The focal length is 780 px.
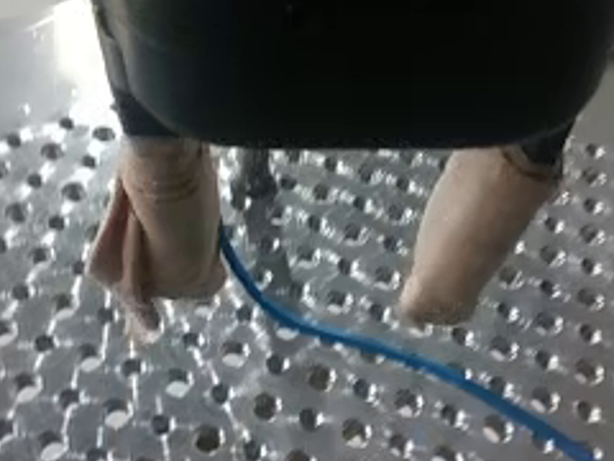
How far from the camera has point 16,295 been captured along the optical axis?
0.247 metres

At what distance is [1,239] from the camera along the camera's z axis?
25.8 centimetres

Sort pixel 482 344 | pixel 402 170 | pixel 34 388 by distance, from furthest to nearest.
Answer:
pixel 402 170, pixel 482 344, pixel 34 388

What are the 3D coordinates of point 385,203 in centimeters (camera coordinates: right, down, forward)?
(2.9, -1.0, 28.9)

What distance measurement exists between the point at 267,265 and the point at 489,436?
0.090 metres

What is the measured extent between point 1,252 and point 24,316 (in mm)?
26

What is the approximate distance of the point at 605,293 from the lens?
280 mm

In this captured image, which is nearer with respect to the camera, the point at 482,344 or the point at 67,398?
the point at 67,398

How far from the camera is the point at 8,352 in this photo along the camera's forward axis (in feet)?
0.774

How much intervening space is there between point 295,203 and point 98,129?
0.080 m

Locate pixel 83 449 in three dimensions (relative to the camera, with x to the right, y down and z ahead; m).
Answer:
(-0.065, 0.063, 0.223)

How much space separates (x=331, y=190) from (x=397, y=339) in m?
0.063

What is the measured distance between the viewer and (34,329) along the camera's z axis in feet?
0.792

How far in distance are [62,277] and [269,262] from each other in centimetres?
6.9

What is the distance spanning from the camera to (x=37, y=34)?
12.26 inches

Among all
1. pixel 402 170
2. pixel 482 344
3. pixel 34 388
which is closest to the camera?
pixel 34 388

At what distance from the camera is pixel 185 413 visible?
0.233 m

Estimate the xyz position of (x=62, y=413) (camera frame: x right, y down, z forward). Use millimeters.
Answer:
(-72, 54, 228)

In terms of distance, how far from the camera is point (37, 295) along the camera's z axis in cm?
24.8

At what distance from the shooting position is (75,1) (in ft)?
1.066

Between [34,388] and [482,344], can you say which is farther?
[482,344]

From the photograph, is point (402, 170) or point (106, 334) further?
point (402, 170)
